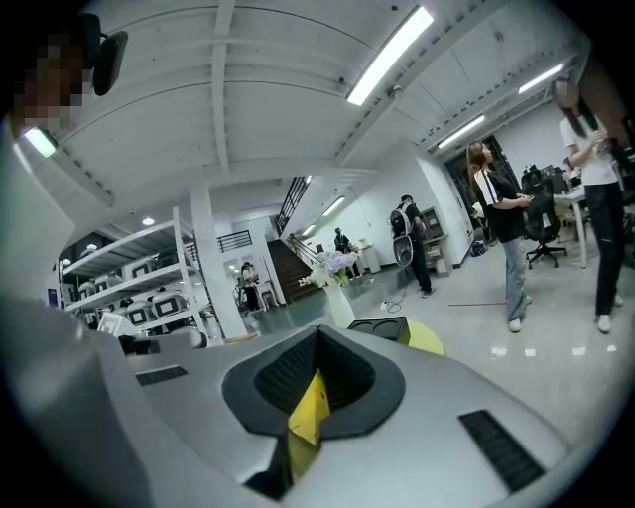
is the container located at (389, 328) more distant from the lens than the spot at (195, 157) No.
